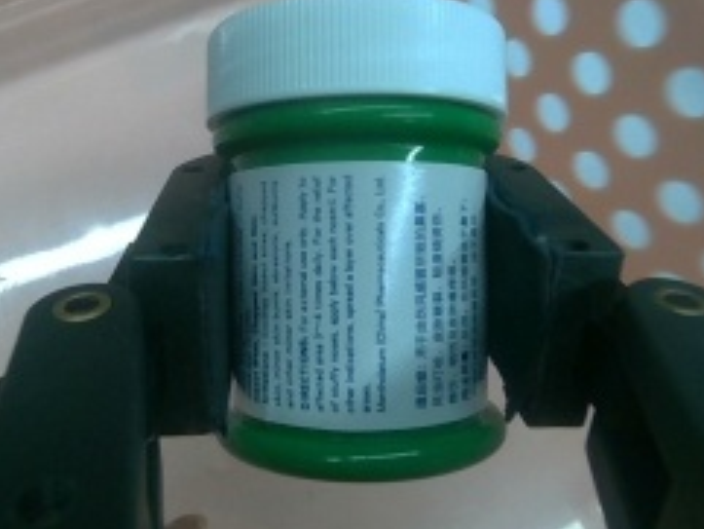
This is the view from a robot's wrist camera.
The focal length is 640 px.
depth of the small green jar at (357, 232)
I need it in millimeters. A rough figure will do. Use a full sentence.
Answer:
The range from the camera to the small green jar at (357, 232) is 80 mm.
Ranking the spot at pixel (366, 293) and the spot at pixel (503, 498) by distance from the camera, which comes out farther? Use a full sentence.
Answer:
Given the spot at pixel (366, 293) and the spot at pixel (503, 498), the farther one from the lens is the spot at pixel (503, 498).
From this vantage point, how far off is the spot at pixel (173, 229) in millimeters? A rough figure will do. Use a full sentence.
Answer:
The range from the camera to the spot at pixel (173, 229) is 81 mm.
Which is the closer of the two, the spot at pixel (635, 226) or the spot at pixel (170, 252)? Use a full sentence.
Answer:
Between the spot at pixel (635, 226) and the spot at pixel (170, 252), the lens is nearest to the spot at pixel (170, 252).
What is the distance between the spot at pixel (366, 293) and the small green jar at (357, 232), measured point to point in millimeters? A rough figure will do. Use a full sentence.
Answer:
Going straight from the spot at pixel (366, 293) to the small green jar at (357, 232) covers 8 mm.
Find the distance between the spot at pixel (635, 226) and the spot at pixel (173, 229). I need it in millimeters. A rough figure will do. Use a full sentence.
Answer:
The direct distance between the spot at pixel (635, 226) and the spot at pixel (173, 229) works out to 98 mm.
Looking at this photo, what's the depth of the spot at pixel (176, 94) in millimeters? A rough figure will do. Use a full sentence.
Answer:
From where the picture was taken, the spot at pixel (176, 94) is about 166 mm away.
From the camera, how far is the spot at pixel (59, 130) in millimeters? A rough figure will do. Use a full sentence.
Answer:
Looking through the camera, the spot at pixel (59, 130) is about 158 mm away.
